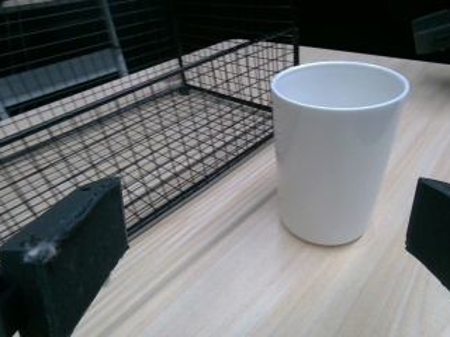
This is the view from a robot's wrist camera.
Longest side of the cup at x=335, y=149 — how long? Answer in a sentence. Measured along its longest side, the cup at x=335, y=149 is about 11.7 centimeters.
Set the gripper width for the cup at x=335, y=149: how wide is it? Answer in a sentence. The real-world width of the cup at x=335, y=149 is close to 6.2 centimeters.
